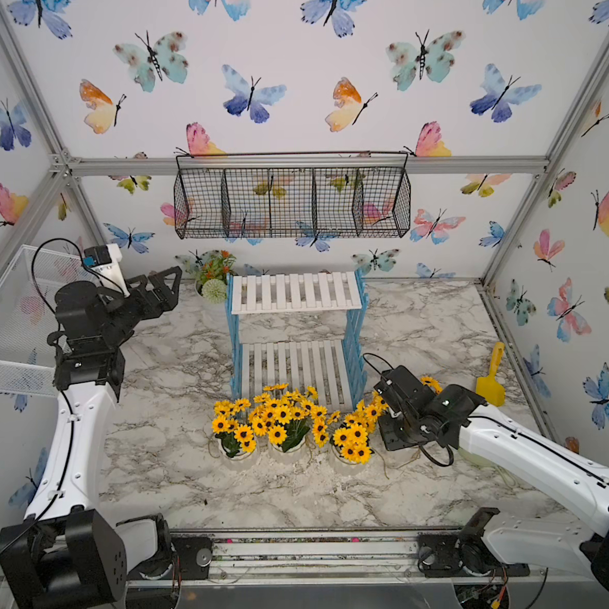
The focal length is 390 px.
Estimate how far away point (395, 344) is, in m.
1.085
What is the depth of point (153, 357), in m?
1.055
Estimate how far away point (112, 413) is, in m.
0.538
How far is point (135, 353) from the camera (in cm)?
106.1
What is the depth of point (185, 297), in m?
1.197
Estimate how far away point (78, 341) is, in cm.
55.9
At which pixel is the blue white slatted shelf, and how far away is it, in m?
(305, 332), 1.114 m
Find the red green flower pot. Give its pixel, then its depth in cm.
(210, 286), 99.3 cm
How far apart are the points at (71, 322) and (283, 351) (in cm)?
59.5
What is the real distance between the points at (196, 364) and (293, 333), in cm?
28.1
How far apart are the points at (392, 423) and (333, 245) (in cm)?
61.5
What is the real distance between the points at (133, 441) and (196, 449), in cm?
15.2
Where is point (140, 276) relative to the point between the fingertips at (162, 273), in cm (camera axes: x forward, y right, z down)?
1.3, -4.5, 0.4
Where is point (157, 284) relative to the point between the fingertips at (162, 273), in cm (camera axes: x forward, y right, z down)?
-9.1, 2.2, 2.9
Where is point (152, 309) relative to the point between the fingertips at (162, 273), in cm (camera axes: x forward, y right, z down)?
-8.3, 1.0, 7.0
